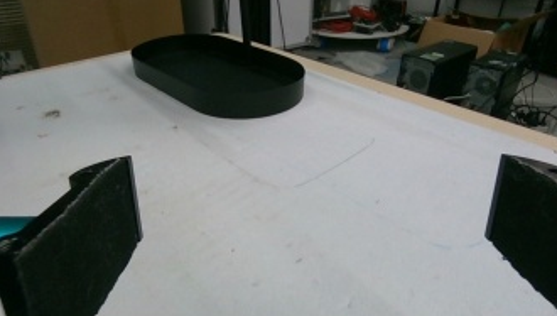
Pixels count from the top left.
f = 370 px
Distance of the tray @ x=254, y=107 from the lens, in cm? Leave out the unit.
40.9
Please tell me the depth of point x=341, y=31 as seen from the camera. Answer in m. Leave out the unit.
2.904
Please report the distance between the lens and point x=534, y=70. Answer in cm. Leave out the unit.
239.5
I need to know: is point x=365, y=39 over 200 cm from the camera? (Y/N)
Y
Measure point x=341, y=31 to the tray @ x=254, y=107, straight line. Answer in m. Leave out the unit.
2.720
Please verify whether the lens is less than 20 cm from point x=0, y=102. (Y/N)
N
